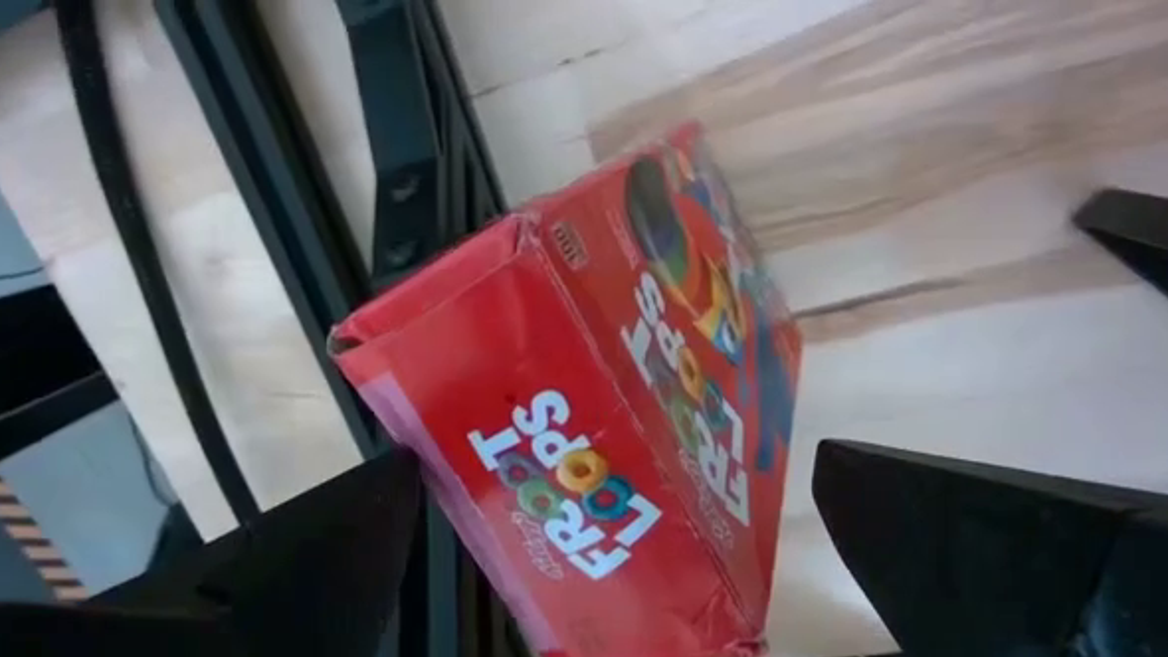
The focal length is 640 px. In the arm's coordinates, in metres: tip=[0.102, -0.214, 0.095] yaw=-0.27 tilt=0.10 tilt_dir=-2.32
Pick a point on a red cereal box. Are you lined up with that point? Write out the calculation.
Red cereal box: pixel (573, 363)
Where the gripper would land: (613, 474)
Gap right in the image ≈ -0.007 m
Gap up in the image ≈ 0.024 m
Image right, in the arm's axes = (cos(yaw), sin(yaw)) = (cos(-0.27), sin(-0.27)) = (0.964, -0.267)
Image up, in the arm's axes = (-sin(yaw), cos(yaw)) = (0.267, 0.964)
Move = gap right × image right + gap up × image up = -0.007 × (0.964, -0.267) + 0.024 × (0.267, 0.964) = (0.000, 0.025) m
Goal = tip + move = (0.102, -0.214) + (0.000, 0.025) = (0.102, -0.189) m
Distance to move = √(0.000² + 0.025²) = 0.025 m
Lined up (within 0.02 m)? 0.025 ≥ 0.02, so no
